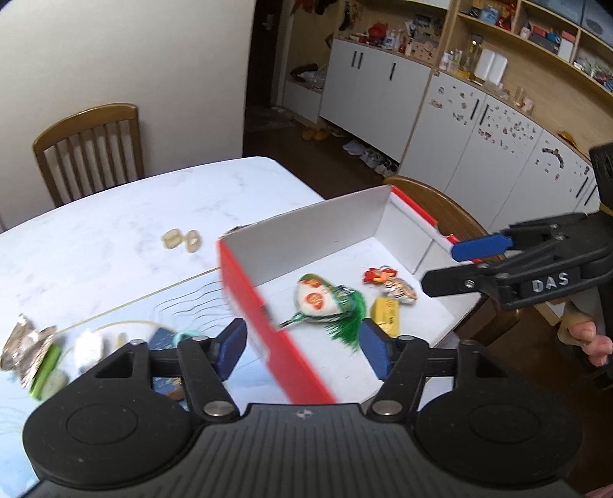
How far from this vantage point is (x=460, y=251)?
0.231m

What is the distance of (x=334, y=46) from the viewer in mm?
2003

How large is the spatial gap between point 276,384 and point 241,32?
1302 millimetres

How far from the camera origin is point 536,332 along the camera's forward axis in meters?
1.334

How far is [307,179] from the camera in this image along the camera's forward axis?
6.607ft

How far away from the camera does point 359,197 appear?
0.394 m

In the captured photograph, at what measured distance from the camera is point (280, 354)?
246 mm

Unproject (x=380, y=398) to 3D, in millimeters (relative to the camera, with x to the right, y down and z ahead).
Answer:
(19, 36, 63)

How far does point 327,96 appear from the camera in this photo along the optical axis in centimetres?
232.7

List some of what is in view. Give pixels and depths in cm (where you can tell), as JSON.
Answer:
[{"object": "counter", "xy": [115, 245], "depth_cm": 39.3}, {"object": "foil wrapper", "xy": [23, 347]}, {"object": "box", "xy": [245, 291], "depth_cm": 26.5}, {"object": "yellow pack", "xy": [387, 316], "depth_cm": 34.3}, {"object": "doll charm", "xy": [395, 285], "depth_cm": 38.4}, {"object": "white wad", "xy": [89, 347], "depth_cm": 25.4}]

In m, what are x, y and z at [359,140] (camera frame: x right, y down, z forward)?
(0.509, -1.050, 2.431)

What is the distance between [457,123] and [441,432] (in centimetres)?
196.1

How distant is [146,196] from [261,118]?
8.230 feet

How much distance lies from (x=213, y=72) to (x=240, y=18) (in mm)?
278

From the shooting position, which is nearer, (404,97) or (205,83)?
(205,83)

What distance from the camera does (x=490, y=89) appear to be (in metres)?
1.352

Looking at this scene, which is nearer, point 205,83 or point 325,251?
point 325,251

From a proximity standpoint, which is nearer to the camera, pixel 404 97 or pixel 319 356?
pixel 319 356
